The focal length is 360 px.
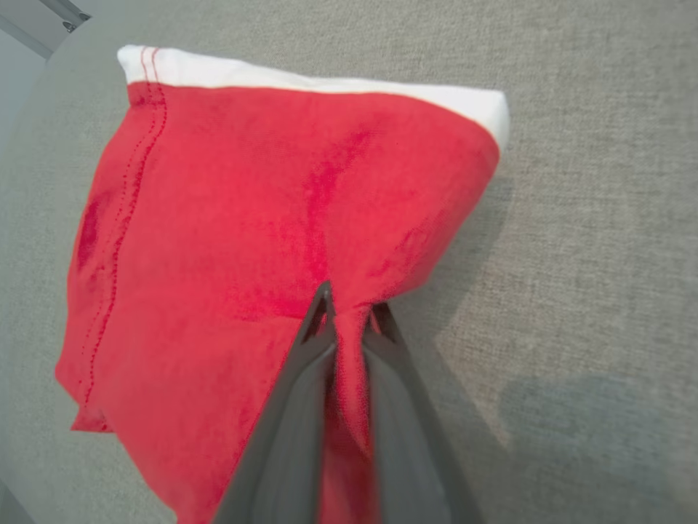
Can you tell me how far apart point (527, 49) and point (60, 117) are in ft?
1.254

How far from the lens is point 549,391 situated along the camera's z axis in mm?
105

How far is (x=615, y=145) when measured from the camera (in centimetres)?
11.5

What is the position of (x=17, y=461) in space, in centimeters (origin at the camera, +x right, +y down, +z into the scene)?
(-22.8, 13.7, 22.5)

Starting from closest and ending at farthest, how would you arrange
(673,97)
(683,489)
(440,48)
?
(683,489) < (673,97) < (440,48)

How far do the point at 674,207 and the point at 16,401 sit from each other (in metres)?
0.371

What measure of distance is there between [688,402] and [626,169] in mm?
68

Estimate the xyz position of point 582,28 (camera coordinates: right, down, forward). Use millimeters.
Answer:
(86, -86, 131)

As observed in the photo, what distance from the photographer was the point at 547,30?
136 mm

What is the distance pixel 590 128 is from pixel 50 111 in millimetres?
441

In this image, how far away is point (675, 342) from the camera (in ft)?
0.315

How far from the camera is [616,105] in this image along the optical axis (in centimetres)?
11.8

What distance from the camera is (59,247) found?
0.242 metres

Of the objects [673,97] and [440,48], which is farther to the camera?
[440,48]

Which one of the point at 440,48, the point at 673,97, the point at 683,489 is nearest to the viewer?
the point at 683,489

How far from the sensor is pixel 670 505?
0.289 ft

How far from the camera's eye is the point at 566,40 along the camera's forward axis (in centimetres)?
13.1

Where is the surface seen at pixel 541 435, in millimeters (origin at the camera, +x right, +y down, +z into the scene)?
(55, 50, 103)

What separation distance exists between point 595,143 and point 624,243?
0.035 metres

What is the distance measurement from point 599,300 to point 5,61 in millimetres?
1019

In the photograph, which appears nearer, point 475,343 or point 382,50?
point 475,343

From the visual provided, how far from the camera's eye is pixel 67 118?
0.301 metres
